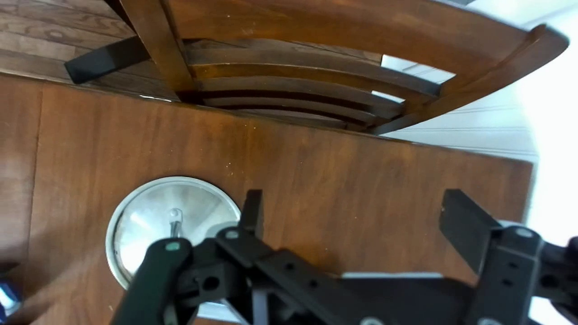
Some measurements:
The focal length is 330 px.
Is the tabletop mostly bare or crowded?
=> mostly bare
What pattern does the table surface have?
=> brown wood grain
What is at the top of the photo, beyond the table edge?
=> It is a wooden chair with a slatted back.
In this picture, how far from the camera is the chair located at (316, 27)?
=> Roughly 14 inches.
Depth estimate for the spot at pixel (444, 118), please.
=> Roughly 34 inches.
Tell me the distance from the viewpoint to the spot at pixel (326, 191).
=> Roughly 20 inches.
